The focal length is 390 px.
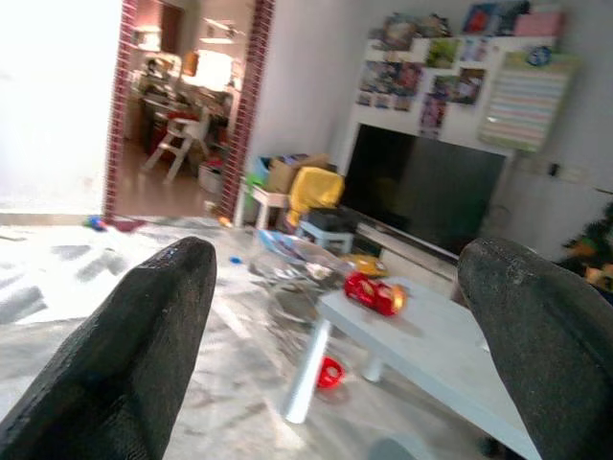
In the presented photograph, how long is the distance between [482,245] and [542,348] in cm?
2.9

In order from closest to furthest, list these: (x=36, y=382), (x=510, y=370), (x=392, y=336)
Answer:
(x=36, y=382) → (x=510, y=370) → (x=392, y=336)

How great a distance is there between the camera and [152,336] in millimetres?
63

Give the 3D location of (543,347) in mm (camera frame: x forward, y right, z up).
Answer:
(71, 43, -23)

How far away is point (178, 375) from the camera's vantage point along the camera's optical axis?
7.5 centimetres

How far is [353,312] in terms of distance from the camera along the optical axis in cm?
106.4

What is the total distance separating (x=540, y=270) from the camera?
76mm

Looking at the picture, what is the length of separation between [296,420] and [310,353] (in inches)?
9.31

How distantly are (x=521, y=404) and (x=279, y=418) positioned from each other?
4.105ft

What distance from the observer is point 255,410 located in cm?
119.9

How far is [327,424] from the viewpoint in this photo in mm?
1206

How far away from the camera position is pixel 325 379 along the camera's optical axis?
132.4cm

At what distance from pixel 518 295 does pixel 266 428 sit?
4.034 ft

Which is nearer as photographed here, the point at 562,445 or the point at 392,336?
the point at 562,445

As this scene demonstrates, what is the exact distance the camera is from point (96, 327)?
6.2 centimetres

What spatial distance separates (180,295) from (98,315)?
0.01 m

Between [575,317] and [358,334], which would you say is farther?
[358,334]

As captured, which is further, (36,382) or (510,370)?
(510,370)

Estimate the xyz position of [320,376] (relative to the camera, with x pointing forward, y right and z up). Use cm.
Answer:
(132.8, 4.6, -52.2)

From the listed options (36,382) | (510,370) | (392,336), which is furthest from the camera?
(392,336)

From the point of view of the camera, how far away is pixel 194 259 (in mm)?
86

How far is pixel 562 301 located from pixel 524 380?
2.0 cm

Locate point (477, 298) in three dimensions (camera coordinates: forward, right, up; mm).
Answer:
(94, 42, -18)
